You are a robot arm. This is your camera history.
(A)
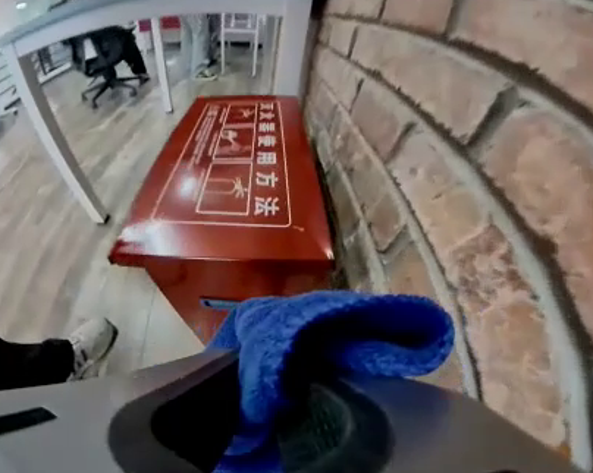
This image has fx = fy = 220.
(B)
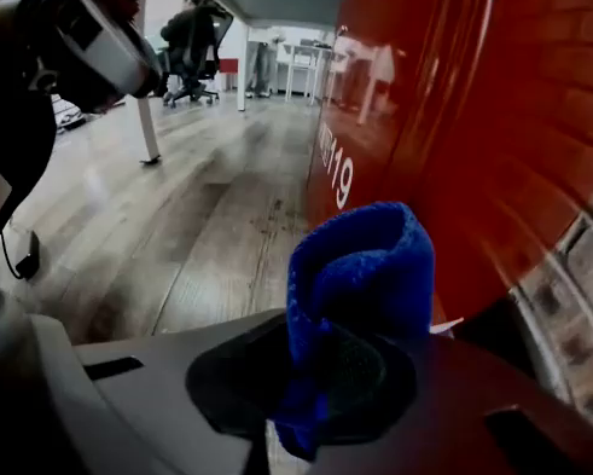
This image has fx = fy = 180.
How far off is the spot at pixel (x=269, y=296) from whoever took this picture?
0.24 m.

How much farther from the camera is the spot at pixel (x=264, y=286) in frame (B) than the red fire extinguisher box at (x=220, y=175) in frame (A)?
0.04 m.

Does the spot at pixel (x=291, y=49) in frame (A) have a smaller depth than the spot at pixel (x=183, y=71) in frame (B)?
Yes.

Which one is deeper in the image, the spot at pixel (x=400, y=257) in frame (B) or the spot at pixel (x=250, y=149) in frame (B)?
The spot at pixel (x=250, y=149) in frame (B).

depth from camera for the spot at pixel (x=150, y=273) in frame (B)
0.25 m.

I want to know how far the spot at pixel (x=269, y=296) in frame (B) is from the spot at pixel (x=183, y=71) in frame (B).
2.26 m.

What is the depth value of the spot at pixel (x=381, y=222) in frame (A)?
0.20 m.

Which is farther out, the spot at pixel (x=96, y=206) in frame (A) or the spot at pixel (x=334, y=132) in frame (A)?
The spot at pixel (x=96, y=206) in frame (A).

